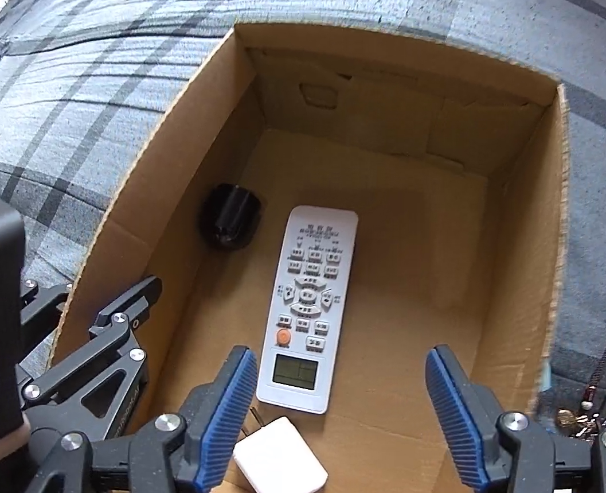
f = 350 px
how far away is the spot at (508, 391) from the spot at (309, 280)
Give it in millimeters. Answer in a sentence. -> Between the spot at (309, 280) and the spot at (508, 391), the distance is 136 mm.
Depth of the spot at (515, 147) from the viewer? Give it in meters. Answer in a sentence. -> Seen from the camera, the spot at (515, 147) lies at a depth of 0.210 m.
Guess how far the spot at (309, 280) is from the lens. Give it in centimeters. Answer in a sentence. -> In this image, the depth of the spot at (309, 280) is roughly 22.4 cm.
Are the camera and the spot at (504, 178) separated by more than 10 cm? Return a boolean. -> true
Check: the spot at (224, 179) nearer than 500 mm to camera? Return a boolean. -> true
